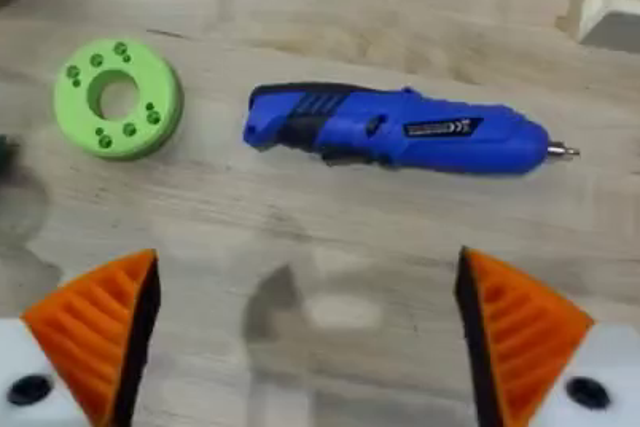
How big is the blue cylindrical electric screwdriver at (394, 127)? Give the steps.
Physical size ≈ 20.2 cm
Edges: (245, 116), (550, 139)
Size in pixels = √((550 − 245)² + (139 − 116)²) = 306 px
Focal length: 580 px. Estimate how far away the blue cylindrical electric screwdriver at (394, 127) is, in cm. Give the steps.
Depth = focal length × physical size ÷ size in pixels = 580 × 20.2 ÷ 306 = 38.3 cm
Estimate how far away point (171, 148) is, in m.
0.431
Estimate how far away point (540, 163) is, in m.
0.389
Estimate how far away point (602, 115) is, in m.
0.418
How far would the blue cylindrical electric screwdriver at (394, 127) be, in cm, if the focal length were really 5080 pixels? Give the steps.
Depth = focal length × physical size ÷ size in pixels = 5080 × 20.2 ÷ 306 = 335.3 cm
